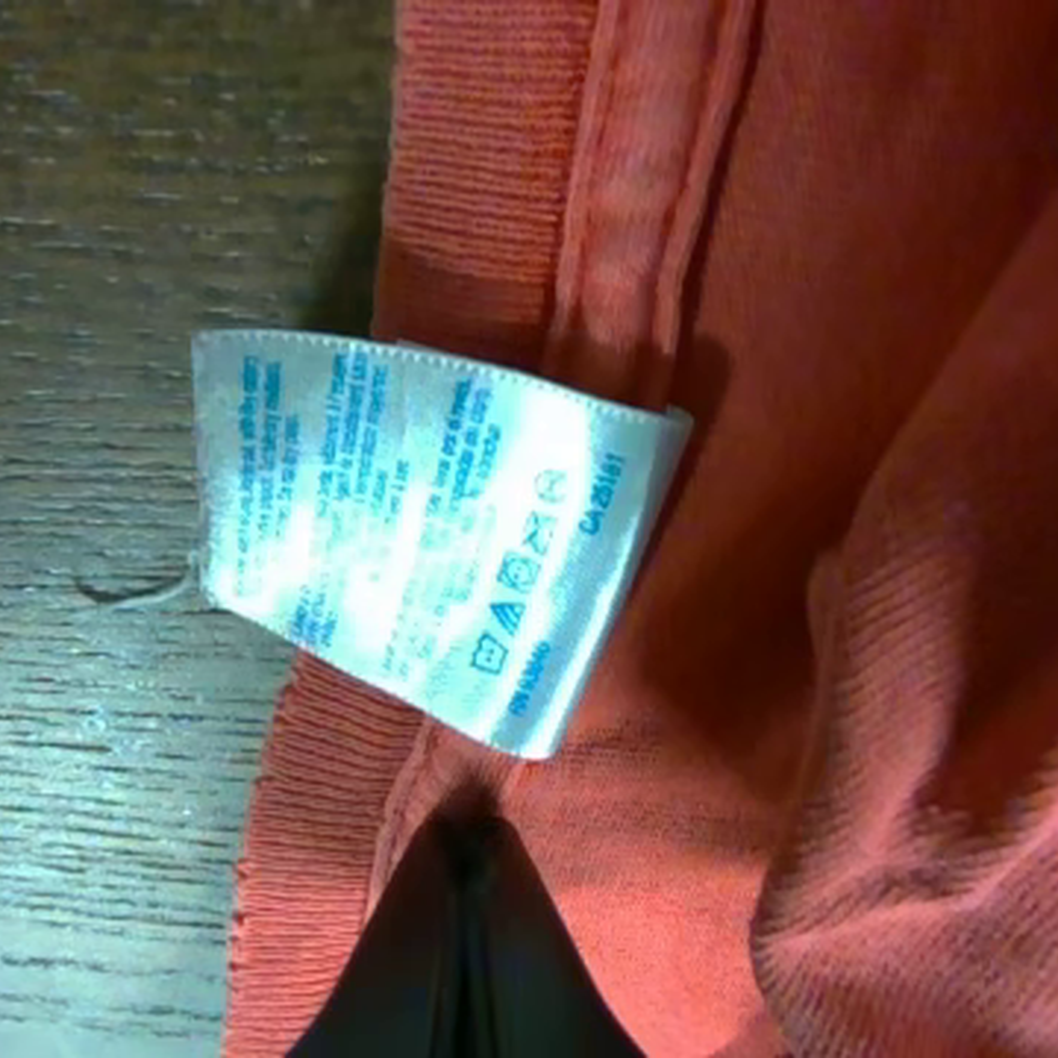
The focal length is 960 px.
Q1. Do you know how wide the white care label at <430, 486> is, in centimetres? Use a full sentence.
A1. The white care label at <430, 486> is approximately 3.7 centimetres in width.

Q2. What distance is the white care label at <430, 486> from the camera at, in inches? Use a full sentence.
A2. Looking through the camera, the white care label at <430, 486> is about 3.1 inches away.

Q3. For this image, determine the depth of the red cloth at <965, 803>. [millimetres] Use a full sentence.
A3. Measured from the camera, the red cloth at <965, 803> is 81 millimetres away.

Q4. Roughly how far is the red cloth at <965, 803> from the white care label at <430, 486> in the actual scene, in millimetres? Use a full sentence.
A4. The estimated distance from the white care label at <430, 486> to the red cloth at <965, 803> is 53 millimetres.

